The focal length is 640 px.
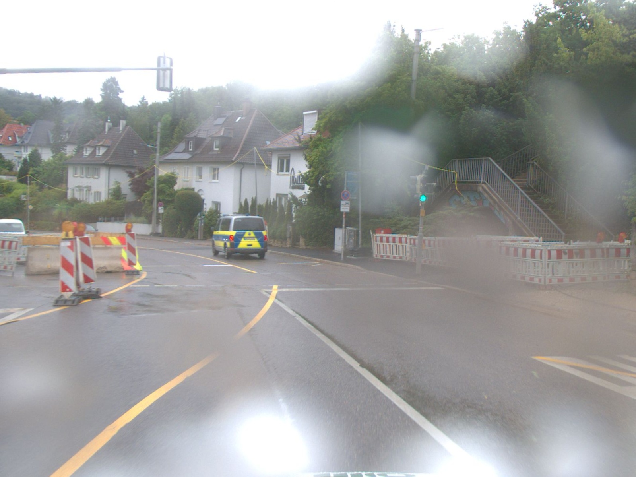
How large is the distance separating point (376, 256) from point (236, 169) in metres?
28.7

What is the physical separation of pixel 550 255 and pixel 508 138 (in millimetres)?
13520

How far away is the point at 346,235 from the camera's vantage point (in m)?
32.1

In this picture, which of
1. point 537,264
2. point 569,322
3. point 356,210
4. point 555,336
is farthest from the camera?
point 356,210

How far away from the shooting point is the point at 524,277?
17560 millimetres

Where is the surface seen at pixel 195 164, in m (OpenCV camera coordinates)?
(-11.16, -6.43, 58.66)

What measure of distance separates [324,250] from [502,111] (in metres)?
11.6

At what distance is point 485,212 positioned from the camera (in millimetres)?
30031

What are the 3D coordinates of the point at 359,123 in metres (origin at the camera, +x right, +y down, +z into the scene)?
(1.86, -4.97, 28.91)

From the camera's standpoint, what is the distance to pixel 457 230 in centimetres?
2584

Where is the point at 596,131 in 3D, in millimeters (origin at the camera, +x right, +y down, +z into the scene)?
(11161, -4077, 25502)

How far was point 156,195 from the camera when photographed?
5763 centimetres

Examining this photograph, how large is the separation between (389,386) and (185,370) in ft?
7.46

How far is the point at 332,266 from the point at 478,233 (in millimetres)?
6125

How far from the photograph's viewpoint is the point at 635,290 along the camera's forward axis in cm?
1543

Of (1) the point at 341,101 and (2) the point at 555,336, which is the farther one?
(1) the point at 341,101

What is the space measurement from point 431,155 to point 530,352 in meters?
24.1

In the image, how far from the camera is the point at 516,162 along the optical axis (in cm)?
2875

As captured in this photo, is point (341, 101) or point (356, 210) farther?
point (356, 210)

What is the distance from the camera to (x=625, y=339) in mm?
9667

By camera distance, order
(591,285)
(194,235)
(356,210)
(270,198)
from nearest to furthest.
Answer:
(591,285) → (356,210) → (270,198) → (194,235)

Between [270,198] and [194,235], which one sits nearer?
[270,198]

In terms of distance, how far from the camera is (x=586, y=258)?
17323mm
